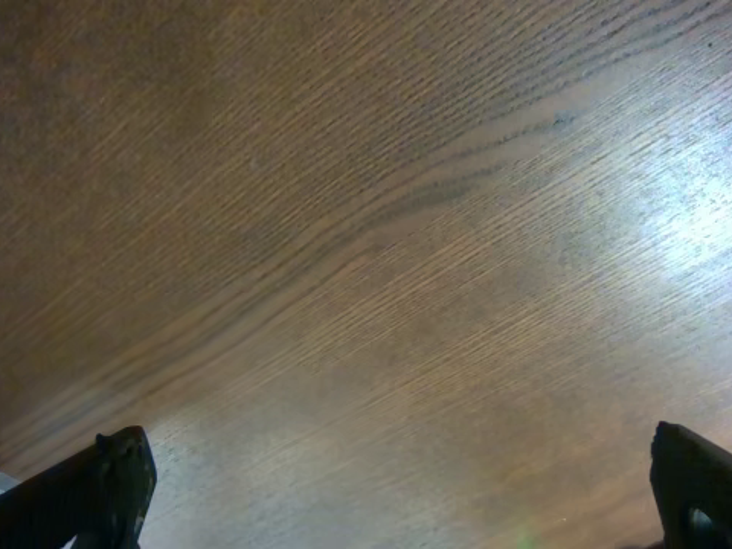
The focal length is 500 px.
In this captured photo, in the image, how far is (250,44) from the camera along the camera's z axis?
7.27 inches

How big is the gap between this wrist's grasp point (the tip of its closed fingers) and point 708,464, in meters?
0.05

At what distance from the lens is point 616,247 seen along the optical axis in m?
0.22

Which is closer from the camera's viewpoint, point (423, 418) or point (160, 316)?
point (160, 316)

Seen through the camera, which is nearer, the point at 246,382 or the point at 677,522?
the point at 677,522

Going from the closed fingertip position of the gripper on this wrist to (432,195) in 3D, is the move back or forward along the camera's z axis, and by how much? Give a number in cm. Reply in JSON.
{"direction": "forward", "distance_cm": 11.8}

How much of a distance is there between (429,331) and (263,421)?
0.354 ft

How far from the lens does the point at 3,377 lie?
26.3 centimetres

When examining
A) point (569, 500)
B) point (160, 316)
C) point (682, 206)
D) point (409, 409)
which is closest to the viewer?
point (682, 206)

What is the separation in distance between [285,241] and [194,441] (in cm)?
14.0

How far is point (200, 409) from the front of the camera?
273mm

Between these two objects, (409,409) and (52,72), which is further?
(409,409)

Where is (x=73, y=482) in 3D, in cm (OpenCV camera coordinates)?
(-4.6, 3.3, 7.9)

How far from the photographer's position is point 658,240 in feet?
0.73

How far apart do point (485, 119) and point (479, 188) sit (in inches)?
1.14

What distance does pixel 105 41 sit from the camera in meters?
0.18

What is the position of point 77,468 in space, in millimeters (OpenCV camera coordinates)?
(-46, 31, 81)

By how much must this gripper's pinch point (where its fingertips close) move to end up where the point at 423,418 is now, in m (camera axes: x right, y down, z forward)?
(0.028, 0.046, 0.182)

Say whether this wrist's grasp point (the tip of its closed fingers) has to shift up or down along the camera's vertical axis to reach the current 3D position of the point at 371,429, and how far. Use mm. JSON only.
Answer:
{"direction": "down", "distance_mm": 53}

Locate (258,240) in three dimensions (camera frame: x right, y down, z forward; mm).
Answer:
(-48, -15, 223)

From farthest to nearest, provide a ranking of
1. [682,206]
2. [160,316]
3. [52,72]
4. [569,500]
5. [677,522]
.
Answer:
[569,500] > [160,316] > [682,206] > [52,72] > [677,522]

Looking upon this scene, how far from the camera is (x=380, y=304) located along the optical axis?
0.24 m

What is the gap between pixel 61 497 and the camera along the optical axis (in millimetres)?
77

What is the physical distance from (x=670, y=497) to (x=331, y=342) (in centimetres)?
18.3

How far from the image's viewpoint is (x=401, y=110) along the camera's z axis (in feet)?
0.64

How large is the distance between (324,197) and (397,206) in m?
0.03

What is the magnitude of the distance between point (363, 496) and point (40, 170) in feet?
0.81
